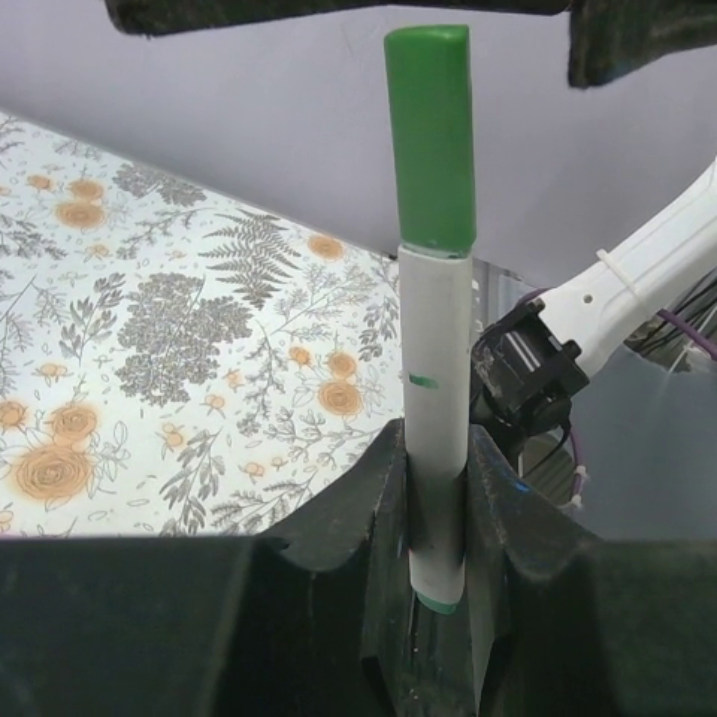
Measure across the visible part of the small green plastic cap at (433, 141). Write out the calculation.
True span ~ 1.1 cm
Opposite edges: (393, 143), (470, 140)
Span in the image = sqrt((470 - 393)**2 + (143 - 140)**2) = 77 px
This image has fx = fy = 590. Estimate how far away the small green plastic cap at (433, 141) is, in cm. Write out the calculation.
Distance from the camera = focal length * true span / span in the image = 590 * 1.1 / 77 = 8.4 cm
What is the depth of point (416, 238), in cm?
9.3
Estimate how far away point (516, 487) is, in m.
0.099
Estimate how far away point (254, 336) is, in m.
0.529
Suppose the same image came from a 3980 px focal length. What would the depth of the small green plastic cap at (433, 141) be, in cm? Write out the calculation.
Distance from the camera = focal length * true span / span in the image = 3980 * 1.1 / 77 = 56.9 cm
